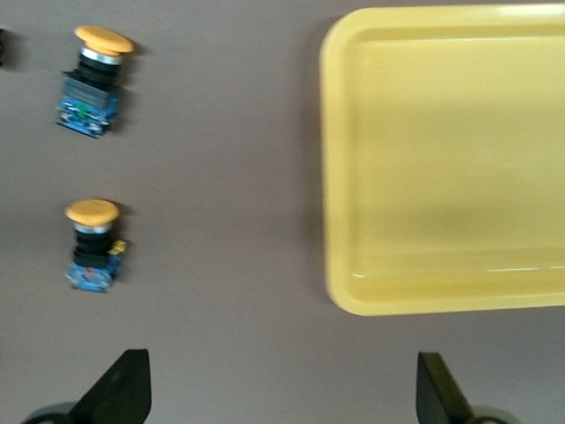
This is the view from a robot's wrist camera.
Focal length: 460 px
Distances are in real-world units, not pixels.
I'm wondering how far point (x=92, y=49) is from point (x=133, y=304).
238 mm
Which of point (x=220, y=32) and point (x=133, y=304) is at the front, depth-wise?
Point (x=220, y=32)
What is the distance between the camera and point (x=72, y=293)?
453 mm
